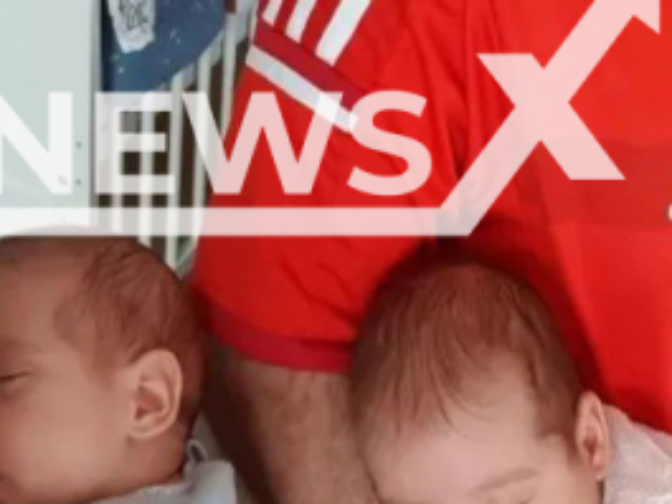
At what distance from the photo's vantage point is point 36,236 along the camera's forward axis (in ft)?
3.90

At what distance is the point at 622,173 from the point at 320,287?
9.0 inches

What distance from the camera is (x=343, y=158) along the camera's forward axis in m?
1.09

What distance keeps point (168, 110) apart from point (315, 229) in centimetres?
99

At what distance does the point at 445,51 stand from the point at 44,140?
94 centimetres

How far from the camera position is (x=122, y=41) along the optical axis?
1.82 m

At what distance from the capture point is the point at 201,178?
2249mm

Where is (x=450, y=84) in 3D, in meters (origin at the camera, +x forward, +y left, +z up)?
(1.11, -0.08, 0.12)

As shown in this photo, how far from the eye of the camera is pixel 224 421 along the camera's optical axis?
1204 mm

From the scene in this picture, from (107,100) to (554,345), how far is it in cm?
89

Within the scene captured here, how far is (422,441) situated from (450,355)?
0.06 meters

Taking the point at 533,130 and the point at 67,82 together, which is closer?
the point at 533,130

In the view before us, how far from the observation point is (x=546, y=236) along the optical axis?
3.80ft

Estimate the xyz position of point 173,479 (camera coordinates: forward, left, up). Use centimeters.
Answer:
(114, 11, -16)

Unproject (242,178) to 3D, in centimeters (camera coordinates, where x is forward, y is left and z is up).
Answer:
(114, 7, 5)

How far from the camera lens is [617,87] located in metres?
1.12

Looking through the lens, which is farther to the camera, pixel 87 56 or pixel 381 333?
pixel 87 56

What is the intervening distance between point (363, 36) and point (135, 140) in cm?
98

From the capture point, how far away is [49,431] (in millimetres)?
1083

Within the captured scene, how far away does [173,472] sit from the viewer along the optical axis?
3.77 feet

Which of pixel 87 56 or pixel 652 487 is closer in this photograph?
pixel 652 487
